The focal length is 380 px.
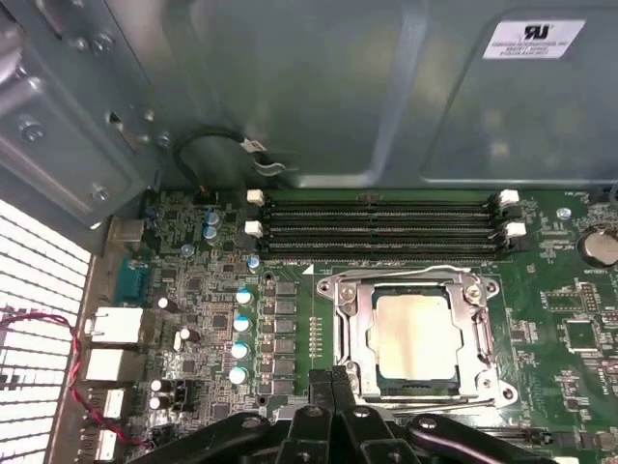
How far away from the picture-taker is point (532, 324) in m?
0.208

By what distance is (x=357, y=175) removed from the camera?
0.235 metres

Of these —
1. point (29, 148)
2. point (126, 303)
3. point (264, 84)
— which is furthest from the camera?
point (126, 303)

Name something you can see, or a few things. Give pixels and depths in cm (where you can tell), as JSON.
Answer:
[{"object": "silver cpu cover", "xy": [354, 333], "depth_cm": 20.3}, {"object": "grey case wall", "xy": [319, 86], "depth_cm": 16.3}, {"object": "thin wire lever", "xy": [426, 270]}]

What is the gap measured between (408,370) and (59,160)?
0.181 metres

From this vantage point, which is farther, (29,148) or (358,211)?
(358,211)

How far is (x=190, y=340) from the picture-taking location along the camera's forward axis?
20.5cm

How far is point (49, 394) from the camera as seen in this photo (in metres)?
0.160

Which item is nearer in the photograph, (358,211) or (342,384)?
(342,384)

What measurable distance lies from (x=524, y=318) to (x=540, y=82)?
123 millimetres

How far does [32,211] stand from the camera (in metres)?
0.149

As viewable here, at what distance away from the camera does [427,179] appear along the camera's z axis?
0.766ft

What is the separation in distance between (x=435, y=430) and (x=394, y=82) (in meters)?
0.131

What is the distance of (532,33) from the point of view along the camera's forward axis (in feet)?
0.447

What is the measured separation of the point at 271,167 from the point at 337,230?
53mm

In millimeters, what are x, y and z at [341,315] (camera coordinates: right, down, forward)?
(19, 43, 208)

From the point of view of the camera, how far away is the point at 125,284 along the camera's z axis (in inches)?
8.35

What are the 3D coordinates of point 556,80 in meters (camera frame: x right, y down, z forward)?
(0.103, -0.064, 0.157)
